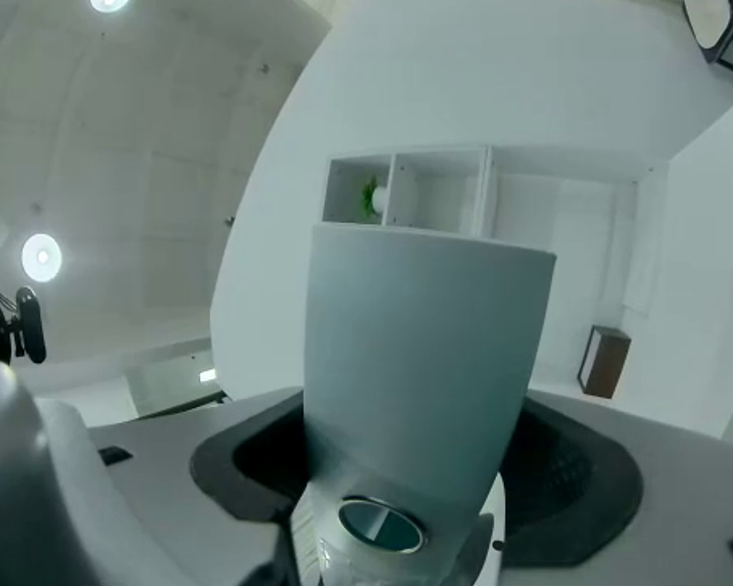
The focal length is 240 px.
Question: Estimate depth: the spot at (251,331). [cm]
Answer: Maybe 191.0 centimeters.

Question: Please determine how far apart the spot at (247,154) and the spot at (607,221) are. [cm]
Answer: Roughly 450.8 centimeters.

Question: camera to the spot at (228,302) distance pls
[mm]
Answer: About 2144 millimeters.

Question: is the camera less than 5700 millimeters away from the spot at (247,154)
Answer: yes

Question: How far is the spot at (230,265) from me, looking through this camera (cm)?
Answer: Approximately 206.6 centimeters.

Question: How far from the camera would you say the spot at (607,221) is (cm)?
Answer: 53.6 centimeters or so.

